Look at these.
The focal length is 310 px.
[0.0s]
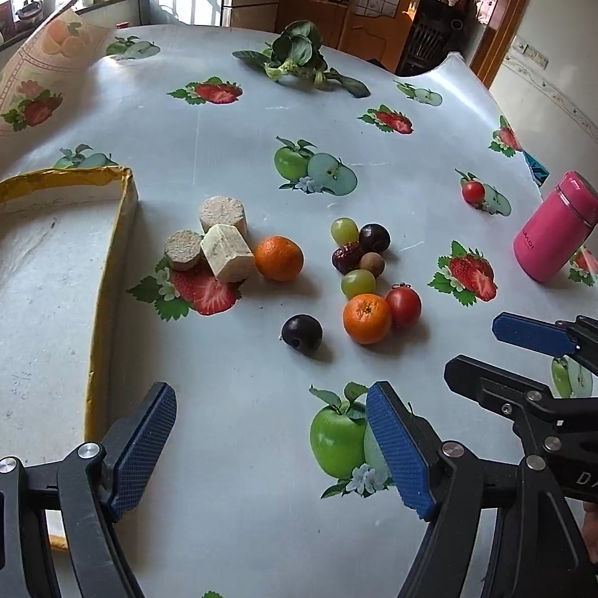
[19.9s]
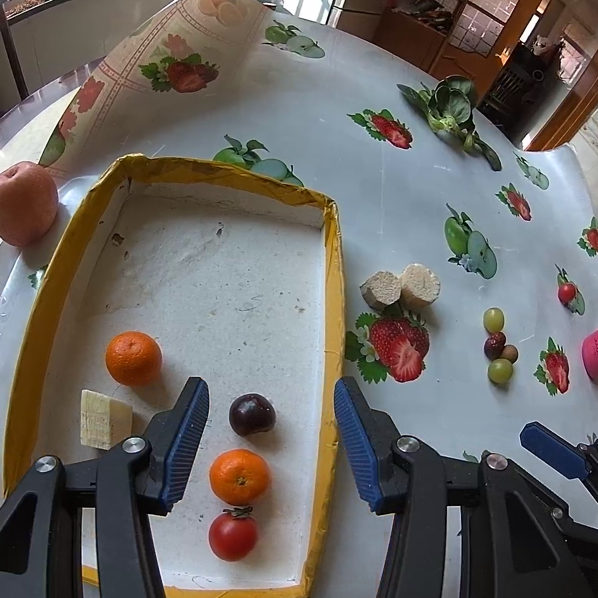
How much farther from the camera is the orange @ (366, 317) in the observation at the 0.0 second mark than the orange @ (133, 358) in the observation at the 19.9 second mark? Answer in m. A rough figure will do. 0.04 meters
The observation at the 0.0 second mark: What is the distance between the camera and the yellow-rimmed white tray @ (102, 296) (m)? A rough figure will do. approx. 0.18 meters
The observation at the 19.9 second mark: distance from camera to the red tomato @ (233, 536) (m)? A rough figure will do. approx. 0.14 meters
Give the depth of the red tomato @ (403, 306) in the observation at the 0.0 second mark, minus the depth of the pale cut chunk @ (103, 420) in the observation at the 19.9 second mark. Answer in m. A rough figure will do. 0.07 meters
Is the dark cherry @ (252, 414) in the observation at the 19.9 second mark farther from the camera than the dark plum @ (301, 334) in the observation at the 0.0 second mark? no
